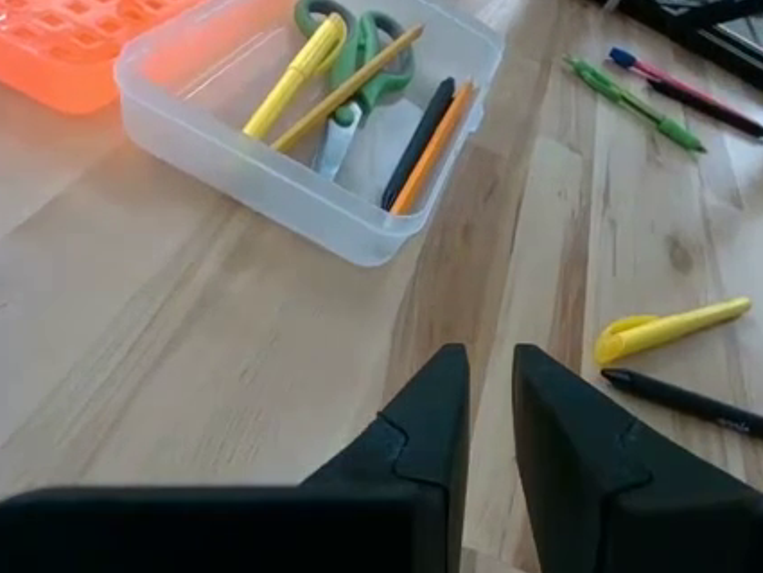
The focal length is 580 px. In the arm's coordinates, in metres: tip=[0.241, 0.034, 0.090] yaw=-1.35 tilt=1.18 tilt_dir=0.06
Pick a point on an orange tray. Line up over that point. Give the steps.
Orange tray: at (31, 9)
Where the gripper would land: (356, 560)
Gap right in the picture ≈ -0.184 m
Gap up in the picture ≈ 0.207 m
Picture right, in the arm's axes = (cos(yaw), sin(yaw)) = (cos(-1.35), sin(-1.35)) = (0.219, -0.976)
Picture up, in the arm's axes = (-sin(yaw), cos(yaw)) = (0.976, 0.219)
Move = gap right * picture right + gap up * picture up = -0.184 * (0.219, -0.976) + 0.207 * (0.976, 0.219) = (0.162, 0.225) m
New position = tip + move = (0.241, 0.034) + (0.162, 0.225) = (0.403, 0.259) m
Distance to move = sqrt(0.162^2 + 0.225^2) = 0.277 m
Lined up already (within 0.02 m)? 0.277 >= 0.02, so no
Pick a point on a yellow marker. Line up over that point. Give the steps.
Yellow marker: at (638, 333)
Where the gripper would land: (356, 560)
Gap right in the picture ≈ 0.125 m
Gap up in the picture ≈ 0.119 m
Picture right, in the arm's axes = (cos(yaw), sin(yaw)) = (cos(-1.35), sin(-1.35)) = (0.219, -0.976)
Picture up, in the arm's axes = (-sin(yaw), cos(yaw)) = (0.976, 0.219)
Move = gap right * picture right + gap up * picture up = 0.125 * (0.219, -0.976) + 0.119 * (0.976, 0.219) = (0.144, -0.096) m
New position = tip + move = (0.241, 0.034) + (0.144, -0.096) = (0.385, -0.062) m
Distance to move = sqrt(0.144^2 + (-0.096)^2) = 0.173 m
Lined up already (within 0.02 m)? 0.173 >= 0.02, so no
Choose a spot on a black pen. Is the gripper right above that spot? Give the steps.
Black pen: at (668, 396)
Where the gripper would land: (356, 560)
Gap right in the picture ≈ 0.138 m
Gap up in the picture ≈ 0.090 m
Picture right, in the arm's axes = (cos(yaw), sin(yaw)) = (cos(-1.35), sin(-1.35)) = (0.219, -0.976)
Picture up, in the arm's axes = (-sin(yaw), cos(yaw)) = (0.976, 0.219)
Move = gap right * picture right + gap up * picture up = 0.138 * (0.219, -0.976) + 0.090 * (0.976, 0.219) = (0.118, -0.115) m
New position = tip + move = (0.241, 0.034) + (0.118, -0.115) = (0.359, -0.081) m
Distance to move = sqrt(0.118^2 + (-0.115)^2) = 0.165 m
Lined up (within 0.02 m)? 0.165 >= 0.02, so no
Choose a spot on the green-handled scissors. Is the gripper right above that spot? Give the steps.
Green-handled scissors: at (318, 8)
Where the gripper would land: (356, 560)
Gap right in the picture ≈ -0.067 m
Gap up in the picture ≈ 0.296 m
Picture right, in the arm's axes = (cos(yaw), sin(yaw)) = (cos(-1.35), sin(-1.35)) = (0.219, -0.976)
Picture up, in the arm's axes = (-sin(yaw), cos(yaw)) = (0.976, 0.219)
Move = gap right * picture right + gap up * picture up = -0.067 * (0.219, -0.976) + 0.296 * (0.976, 0.219) = (0.274, 0.130) m
New position = tip + move = (0.241, 0.034) + (0.274, 0.130) = (0.515, 0.164) m
Distance to move = sqrt(0.274^2 + 0.130^2) = 0.303 m
Lined up (within 0.02 m)? 0.303 >= 0.02, so no
